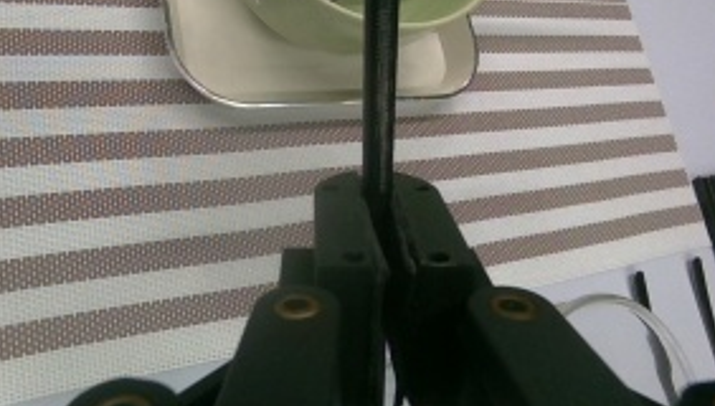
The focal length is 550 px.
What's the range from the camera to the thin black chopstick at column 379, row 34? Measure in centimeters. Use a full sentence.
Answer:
The thin black chopstick at column 379, row 34 lies at roughly 9.0 cm from the camera.
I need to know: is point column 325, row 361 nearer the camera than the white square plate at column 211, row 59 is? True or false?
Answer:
True.
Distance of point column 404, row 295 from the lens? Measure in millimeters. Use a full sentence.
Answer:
The distance from the camera to point column 404, row 295 is 83 mm.
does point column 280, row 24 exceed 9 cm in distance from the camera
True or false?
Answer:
True.
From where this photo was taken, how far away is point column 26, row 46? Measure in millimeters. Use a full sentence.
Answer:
Seen from the camera, point column 26, row 46 lies at a depth of 205 mm.
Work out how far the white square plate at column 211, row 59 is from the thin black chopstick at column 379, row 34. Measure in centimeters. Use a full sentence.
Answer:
The estimated distance from the thin black chopstick at column 379, row 34 to the white square plate at column 211, row 59 is 16.2 cm.
